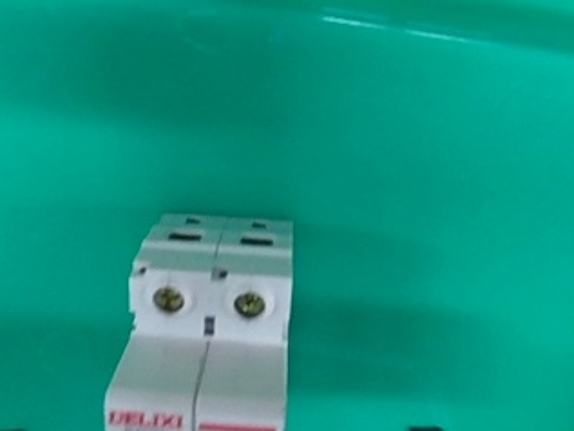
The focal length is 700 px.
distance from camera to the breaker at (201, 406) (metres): 0.139
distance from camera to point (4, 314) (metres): 0.205
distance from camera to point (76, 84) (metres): 0.182
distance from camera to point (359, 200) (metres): 0.192
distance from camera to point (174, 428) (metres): 0.139
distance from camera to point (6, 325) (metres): 0.207
